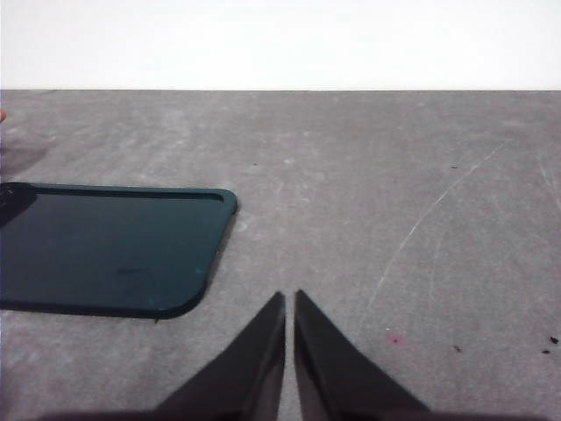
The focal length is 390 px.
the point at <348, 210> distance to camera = 37.5 centimeters
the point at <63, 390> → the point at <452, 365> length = 22.5 centimeters
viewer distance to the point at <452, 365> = 23.3 centimeters
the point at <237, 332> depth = 25.7 centimeters
